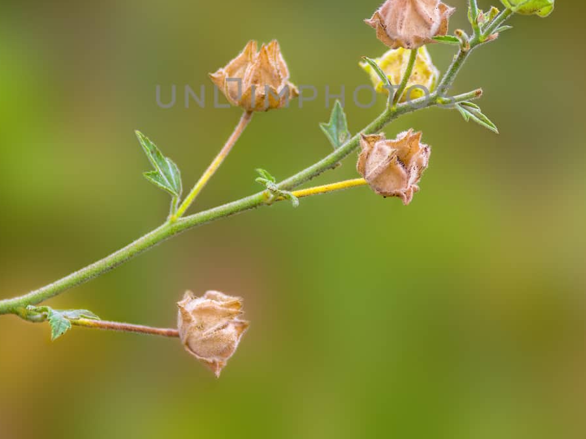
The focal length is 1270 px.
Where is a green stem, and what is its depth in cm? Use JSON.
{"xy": [213, 165], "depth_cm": 17.7}
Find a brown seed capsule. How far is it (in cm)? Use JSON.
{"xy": [410, 17], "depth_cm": 16.8}
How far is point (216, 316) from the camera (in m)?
0.17
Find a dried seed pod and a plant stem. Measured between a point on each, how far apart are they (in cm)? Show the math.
Dried seed pod: at (256, 79), depth ≈ 18.0 cm
Plant stem: at (125, 328), depth ≈ 16.3 cm
Difference in the image plane ≈ 3.6 cm
Depth difference = 18.0 − 16.3 = 1.7 cm
Distance = √(difference in the image plane² + depth difference²) = √(3.6² + 1.7²) = 4.0 cm
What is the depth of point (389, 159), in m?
0.16
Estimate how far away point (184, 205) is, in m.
0.17
